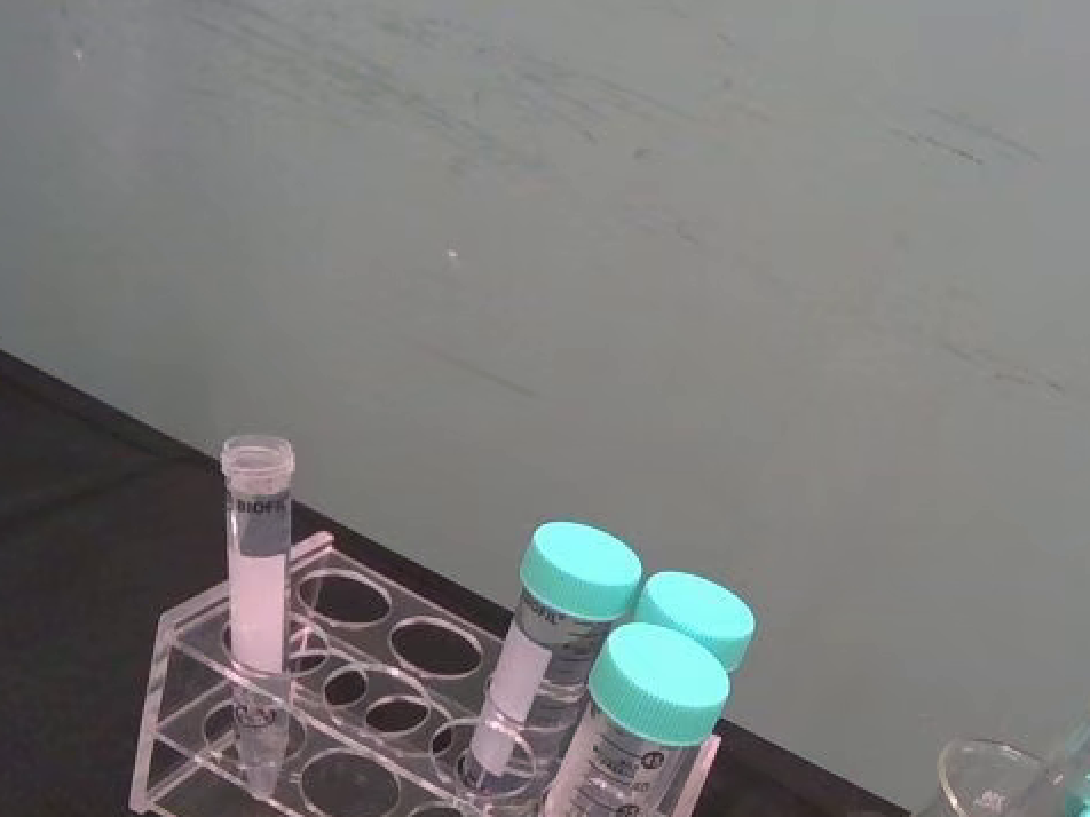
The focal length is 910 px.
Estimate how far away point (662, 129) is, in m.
0.675
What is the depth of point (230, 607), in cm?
25.2
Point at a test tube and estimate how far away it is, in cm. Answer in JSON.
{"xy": [262, 582], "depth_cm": 24.5}
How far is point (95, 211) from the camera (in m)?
0.830
